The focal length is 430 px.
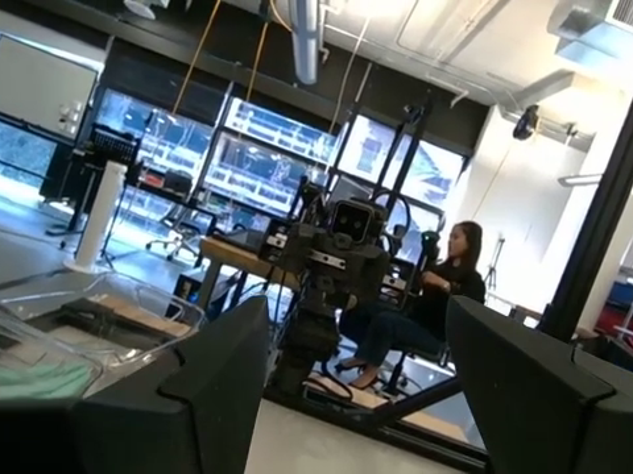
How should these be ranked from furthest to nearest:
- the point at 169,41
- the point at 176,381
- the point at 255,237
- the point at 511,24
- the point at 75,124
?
the point at 169,41 > the point at 75,124 > the point at 511,24 > the point at 255,237 > the point at 176,381

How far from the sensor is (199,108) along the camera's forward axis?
4419mm

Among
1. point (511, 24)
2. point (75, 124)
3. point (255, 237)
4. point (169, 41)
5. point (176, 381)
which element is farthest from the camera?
point (169, 41)

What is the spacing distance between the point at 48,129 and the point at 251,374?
4670mm

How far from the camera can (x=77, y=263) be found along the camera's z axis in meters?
3.303

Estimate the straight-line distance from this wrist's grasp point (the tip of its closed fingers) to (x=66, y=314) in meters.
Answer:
0.681

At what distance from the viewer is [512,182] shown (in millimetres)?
4579

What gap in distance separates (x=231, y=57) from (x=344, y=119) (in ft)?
4.370

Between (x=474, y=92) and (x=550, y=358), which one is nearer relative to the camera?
(x=550, y=358)

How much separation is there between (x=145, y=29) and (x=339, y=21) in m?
1.965

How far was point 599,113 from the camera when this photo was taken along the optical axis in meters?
4.088

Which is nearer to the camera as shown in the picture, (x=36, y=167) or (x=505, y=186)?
(x=36, y=167)

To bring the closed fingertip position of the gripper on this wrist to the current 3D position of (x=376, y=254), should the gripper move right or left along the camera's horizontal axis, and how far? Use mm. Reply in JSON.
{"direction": "right", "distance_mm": 59}

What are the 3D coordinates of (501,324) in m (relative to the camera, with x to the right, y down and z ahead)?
(0.038, 0.018, 0.086)

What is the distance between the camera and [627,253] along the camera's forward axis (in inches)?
145.85

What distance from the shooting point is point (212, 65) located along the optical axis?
4.385m

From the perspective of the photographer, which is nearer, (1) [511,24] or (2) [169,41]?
(1) [511,24]

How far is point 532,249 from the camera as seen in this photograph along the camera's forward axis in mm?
4562

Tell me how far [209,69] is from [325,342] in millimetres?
4331

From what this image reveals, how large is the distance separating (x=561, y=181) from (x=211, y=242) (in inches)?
157.01

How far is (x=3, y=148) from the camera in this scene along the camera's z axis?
4066mm

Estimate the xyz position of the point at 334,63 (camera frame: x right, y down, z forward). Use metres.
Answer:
(0.189, -1.844, 4.549)

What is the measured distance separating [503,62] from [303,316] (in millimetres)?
4173

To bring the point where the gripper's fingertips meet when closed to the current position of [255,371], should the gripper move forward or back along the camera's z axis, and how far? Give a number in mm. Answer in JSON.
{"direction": "back", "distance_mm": 20}

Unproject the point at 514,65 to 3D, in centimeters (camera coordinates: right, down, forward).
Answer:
(185.7, -161.0, 396.9)

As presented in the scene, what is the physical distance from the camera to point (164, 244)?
401.0 cm

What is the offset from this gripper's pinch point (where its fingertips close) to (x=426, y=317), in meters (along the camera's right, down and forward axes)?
(0.647, 0.466, 2.434)
